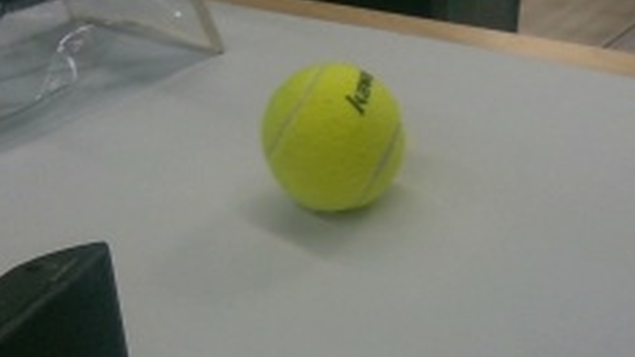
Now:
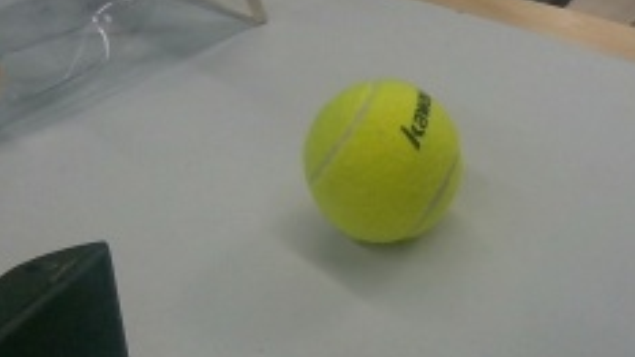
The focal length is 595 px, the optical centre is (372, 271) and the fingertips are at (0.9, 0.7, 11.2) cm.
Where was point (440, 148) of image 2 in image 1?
[382, 115]
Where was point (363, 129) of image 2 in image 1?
[313, 100]
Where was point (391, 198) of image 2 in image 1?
[342, 158]
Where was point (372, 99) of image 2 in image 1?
[319, 75]
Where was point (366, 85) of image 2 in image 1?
[314, 67]
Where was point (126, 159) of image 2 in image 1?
[96, 165]
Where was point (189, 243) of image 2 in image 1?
[159, 228]
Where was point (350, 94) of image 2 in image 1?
[299, 74]
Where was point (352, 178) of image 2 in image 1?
[305, 144]
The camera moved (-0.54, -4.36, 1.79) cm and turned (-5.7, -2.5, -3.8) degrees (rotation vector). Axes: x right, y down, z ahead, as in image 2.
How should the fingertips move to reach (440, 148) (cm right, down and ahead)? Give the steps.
Same point in image 1: (382, 115)
Lens distortion: small
With the camera's turn undone = (382, 115) rotated by (5.7, 2.5, 3.8) degrees = (421, 51)
Parallax in y = 51 - 148 = -97 px
Pixels from centre = 51 - 271 = -220 px
Depth = (focal length * move down - pixels from centre * move ahead) / parallax = (595 * (-4.36) - (-220) * 1.79) / (-97) = (-2594.2 - (-393.8)) / (-97) = -2200.4 / (-97) = 22.7 cm
Right of the camera = (x - centre x) * depth / focal length = (440 - 372) * 22.7 / 595 = 2.6 cm
Down from the camera = (y - centre y) * depth / focal length = (148 - 271) * 22.7 / 595 = -4.7 cm
From the fingertips = (right, down, depth) - fingertips = (2.6, -4.7, 22.7) - (0.9, 0.7, 11.2) = (1.7, -5.4, 11.5) cm
Is that point where the fingertips would close? no
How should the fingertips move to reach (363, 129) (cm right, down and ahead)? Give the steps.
Same point in image 1: (313, 100)
Lens distortion: small
With the camera's turn undone = (313, 100) rotated by (5.7, 2.5, 3.8) degrees = (351, 32)
Parallax in y = 32 - 129 = -97 px
Pixels from centre = 32 - 271 = -239 px
Depth = (focal length * move down - pixels from centre * move ahead) / parallax = (595 * (-4.36) - (-239) * 1.79) / (-97) = (-2594.2 - (-427.81)) / (-97) = -2166.39 / (-97) = 22.3 cm
Right of the camera = (x - centre x) * depth / focal length = (363 - 372) * 22.3 / 595 = -0.3 cm
Down from the camera = (y - centre y) * depth / focal length = (129 - 271) * 22.3 / 595 = -5.3 cm
From the fingertips = (right, down, depth) - fingertips = (-0.3, -5.3, 22.3) - (0.9, 0.7, 11.2) = (-1.2, -6.0, 11.1) cm
Is that point where the fingertips would close? no
